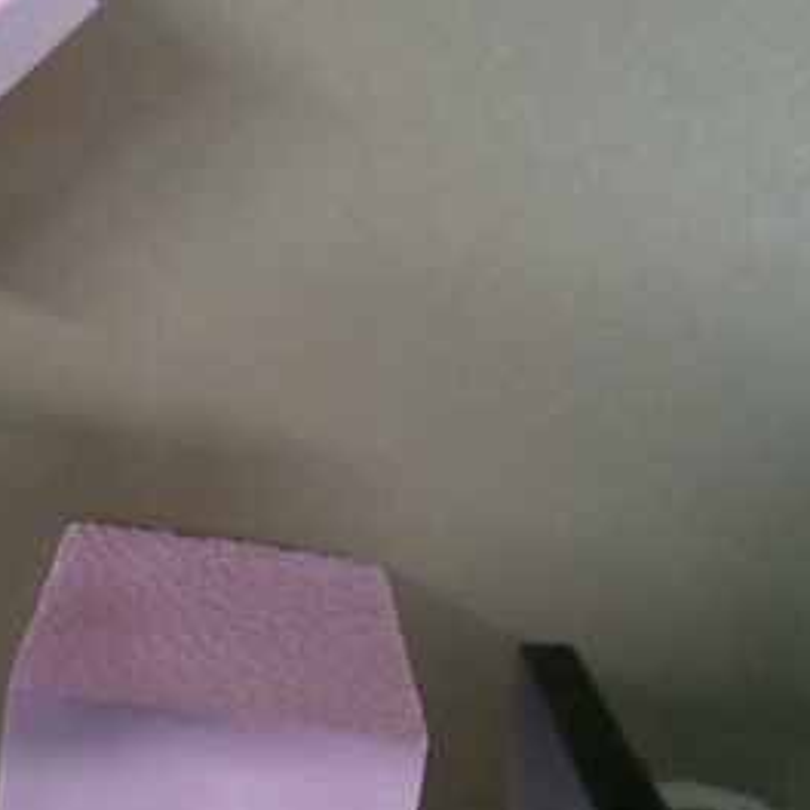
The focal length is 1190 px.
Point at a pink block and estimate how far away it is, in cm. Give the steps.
Location: (204, 753)
Edges: (2, 747), (420, 786)
Size in pixels = sqrt((420 - 2)^2 + (786 - 747)^2) = 420 px
True size: about 5.9 cm
Depth = focal length * true size / size in pixels = 1190 * 5.9 / 420 = 16.7 cm
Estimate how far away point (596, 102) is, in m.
0.21
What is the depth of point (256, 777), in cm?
16.6
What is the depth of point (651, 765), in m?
0.23
